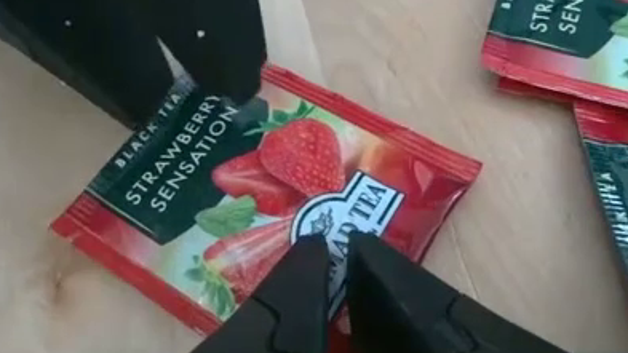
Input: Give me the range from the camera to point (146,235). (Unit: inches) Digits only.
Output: 4.3
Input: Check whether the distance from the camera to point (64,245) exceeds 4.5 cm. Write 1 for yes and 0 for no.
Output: 1
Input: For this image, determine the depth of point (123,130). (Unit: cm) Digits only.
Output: 12.3
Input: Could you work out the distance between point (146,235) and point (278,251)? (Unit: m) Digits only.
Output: 0.029
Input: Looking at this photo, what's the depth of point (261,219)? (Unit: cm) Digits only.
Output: 11.2
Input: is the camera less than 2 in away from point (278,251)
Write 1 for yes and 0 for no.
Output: 0
